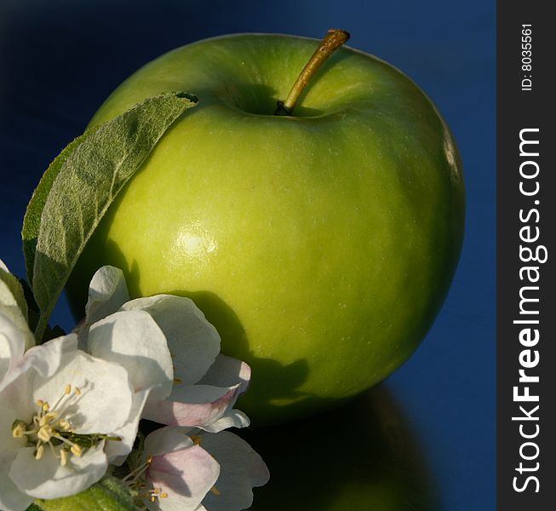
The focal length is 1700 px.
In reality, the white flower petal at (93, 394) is 17 millimetres wide.
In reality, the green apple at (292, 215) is 73 millimetres wide.
